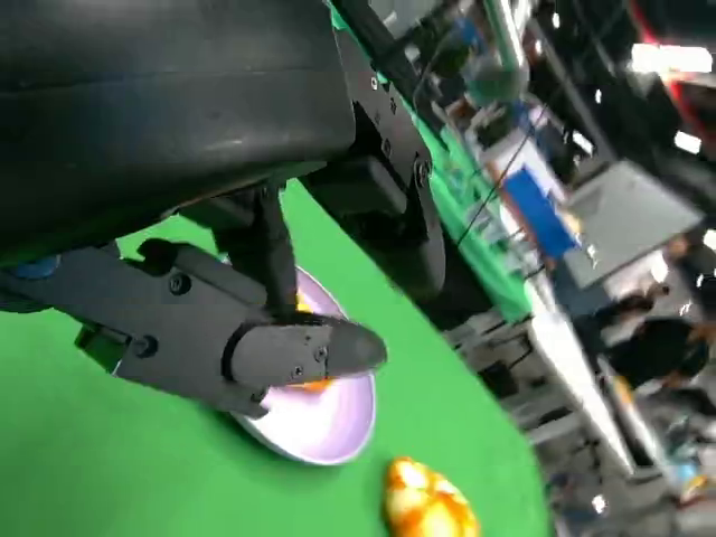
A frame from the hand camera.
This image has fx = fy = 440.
Point to the plate.
=> (x=332, y=421)
